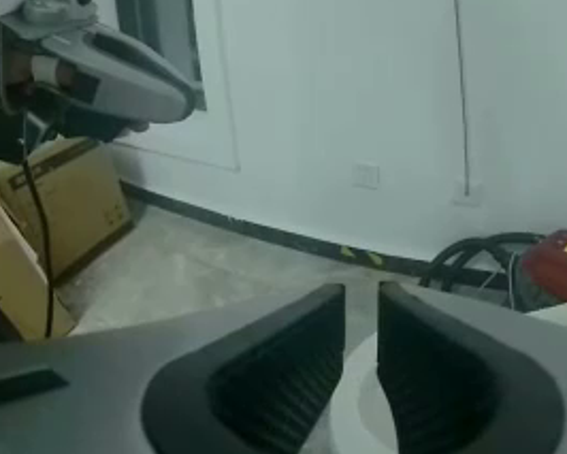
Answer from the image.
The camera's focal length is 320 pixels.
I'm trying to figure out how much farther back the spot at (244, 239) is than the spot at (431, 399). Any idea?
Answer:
4.5 feet
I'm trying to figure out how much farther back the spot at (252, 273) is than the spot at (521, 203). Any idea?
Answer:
1.5 feet
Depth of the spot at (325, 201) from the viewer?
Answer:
3.9 feet
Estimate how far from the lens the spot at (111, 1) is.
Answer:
4.3 feet
